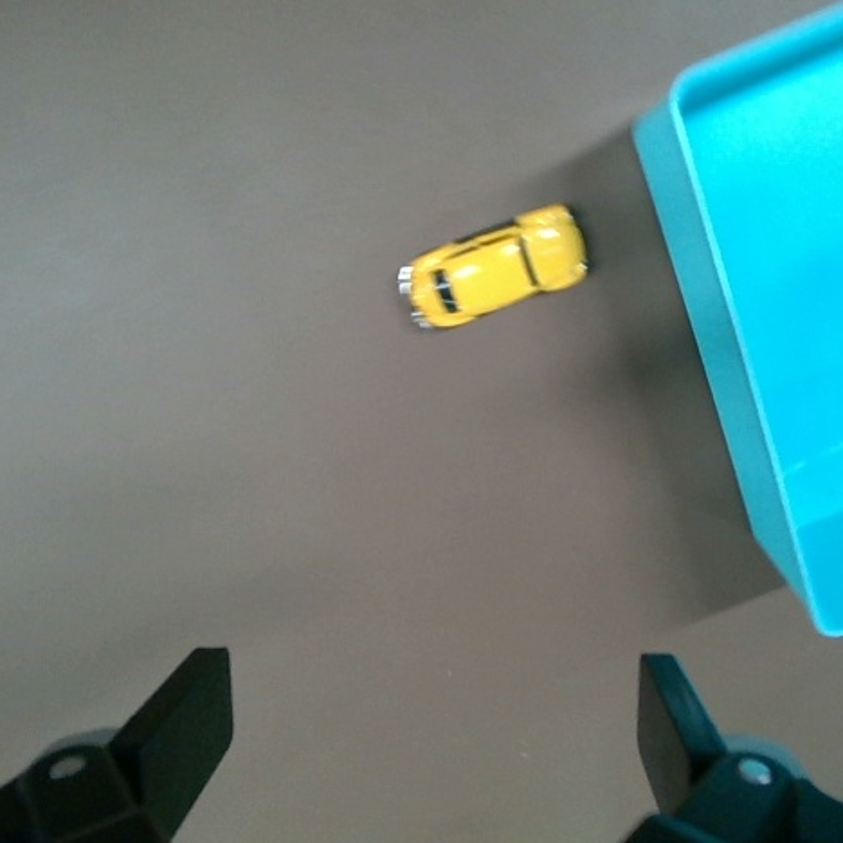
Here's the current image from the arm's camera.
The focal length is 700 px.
- I'm curious how long the car is. Roughly is fine. Say it as you would aloud.
- Four inches.
- Estimate depth: the car. Roughly is fine. Say it as you would aloud.
- Sixteen inches.
- Could you tell me the width of the car? Roughly is fine. Say it as you would aloud.
- Two inches.
